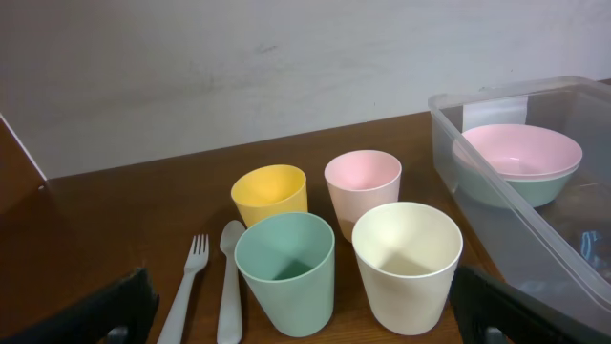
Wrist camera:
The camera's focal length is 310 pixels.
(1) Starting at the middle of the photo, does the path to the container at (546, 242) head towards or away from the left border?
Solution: Away from.
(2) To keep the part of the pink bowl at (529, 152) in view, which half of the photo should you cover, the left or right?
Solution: Left.
